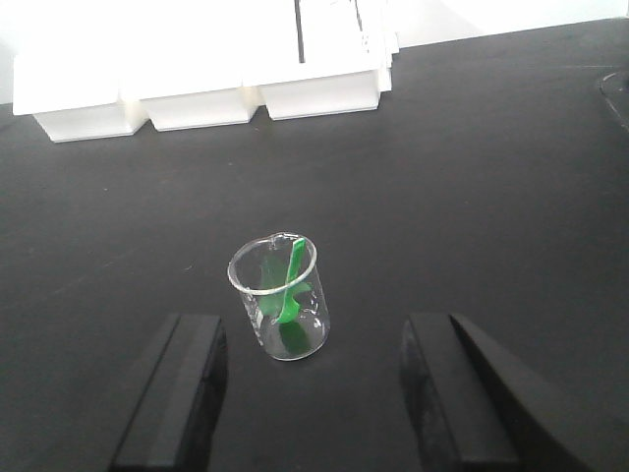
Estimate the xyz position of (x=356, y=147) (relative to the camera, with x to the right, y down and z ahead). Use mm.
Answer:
(41, -76, 484)

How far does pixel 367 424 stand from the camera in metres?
0.24

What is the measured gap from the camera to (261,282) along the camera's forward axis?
0.28 metres

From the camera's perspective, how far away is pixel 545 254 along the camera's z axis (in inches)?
12.48

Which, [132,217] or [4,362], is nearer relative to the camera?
[4,362]

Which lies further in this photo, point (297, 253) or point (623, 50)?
point (623, 50)

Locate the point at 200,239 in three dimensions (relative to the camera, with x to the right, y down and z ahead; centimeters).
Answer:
(-9.8, 1.4, 40.9)

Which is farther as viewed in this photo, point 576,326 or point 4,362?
point 4,362

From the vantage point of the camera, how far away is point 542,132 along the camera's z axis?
0.44 meters

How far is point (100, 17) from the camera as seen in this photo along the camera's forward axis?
29.79 inches

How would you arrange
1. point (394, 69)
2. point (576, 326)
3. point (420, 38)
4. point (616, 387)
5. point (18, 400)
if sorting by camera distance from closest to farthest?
point (616, 387) → point (576, 326) → point (18, 400) → point (394, 69) → point (420, 38)

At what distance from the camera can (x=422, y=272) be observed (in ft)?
1.07

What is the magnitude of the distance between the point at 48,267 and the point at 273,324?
0.26 meters

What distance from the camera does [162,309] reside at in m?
0.35

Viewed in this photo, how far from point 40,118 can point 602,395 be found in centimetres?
67.6

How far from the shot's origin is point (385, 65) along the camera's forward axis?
1.714 feet

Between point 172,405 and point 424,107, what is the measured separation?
492 millimetres

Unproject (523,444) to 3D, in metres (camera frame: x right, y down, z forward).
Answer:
(0.031, 0.033, 0.073)

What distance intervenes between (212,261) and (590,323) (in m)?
0.26

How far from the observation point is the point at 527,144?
0.43 metres

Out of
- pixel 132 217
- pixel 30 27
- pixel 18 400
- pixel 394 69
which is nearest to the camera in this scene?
pixel 18 400

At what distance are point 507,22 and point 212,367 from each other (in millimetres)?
699

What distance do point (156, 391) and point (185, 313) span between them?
0.27m
